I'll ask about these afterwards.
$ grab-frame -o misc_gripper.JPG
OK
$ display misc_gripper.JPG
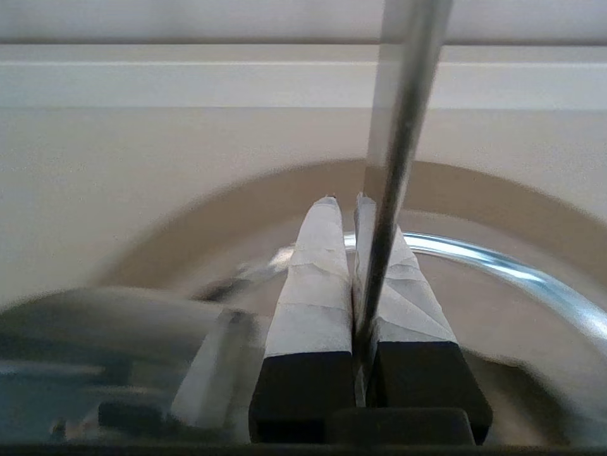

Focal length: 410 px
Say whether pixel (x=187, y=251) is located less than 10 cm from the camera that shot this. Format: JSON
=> {"answer": false}
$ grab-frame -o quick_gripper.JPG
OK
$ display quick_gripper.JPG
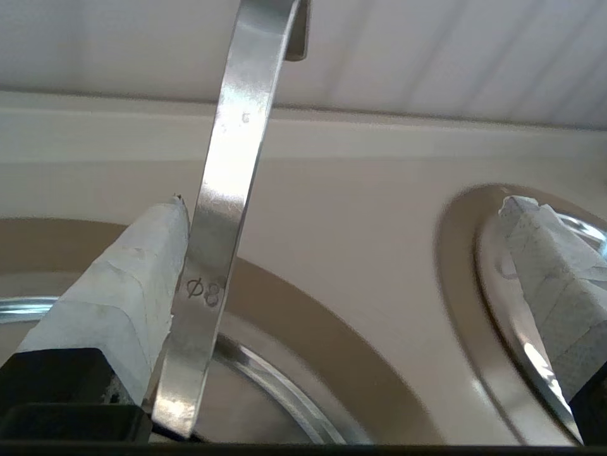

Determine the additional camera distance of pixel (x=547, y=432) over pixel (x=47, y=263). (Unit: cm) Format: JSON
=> {"answer_cm": 3.1}
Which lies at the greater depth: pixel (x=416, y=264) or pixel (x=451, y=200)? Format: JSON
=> {"answer": "pixel (x=451, y=200)"}
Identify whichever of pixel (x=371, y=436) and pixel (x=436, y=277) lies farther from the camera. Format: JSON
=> {"answer": "pixel (x=436, y=277)"}
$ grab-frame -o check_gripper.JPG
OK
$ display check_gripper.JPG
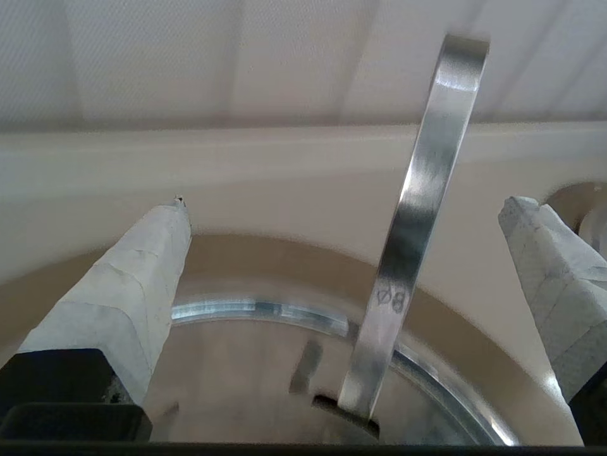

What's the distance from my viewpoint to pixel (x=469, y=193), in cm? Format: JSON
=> {"answer_cm": 29.9}
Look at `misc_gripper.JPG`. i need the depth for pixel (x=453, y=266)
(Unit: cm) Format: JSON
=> {"answer_cm": 16.9}
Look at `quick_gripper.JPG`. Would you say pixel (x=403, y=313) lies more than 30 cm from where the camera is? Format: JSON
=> {"answer": false}
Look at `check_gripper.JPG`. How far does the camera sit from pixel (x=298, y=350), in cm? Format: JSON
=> {"answer_cm": 17.8}
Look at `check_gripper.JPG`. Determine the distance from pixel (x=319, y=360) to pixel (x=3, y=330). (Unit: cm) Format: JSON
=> {"answer_cm": 12.4}
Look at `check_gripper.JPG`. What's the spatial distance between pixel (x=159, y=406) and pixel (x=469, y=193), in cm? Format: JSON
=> {"answer_cm": 24.7}
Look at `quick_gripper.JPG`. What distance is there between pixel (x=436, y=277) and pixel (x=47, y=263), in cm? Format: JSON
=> {"answer_cm": 19.8}
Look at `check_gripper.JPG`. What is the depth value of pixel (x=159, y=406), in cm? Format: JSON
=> {"answer_cm": 15.1}
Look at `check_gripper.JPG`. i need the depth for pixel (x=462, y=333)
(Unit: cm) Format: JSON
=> {"answer_cm": 19.8}
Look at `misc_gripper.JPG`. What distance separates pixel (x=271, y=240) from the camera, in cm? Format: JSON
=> {"answer_cm": 18.2}
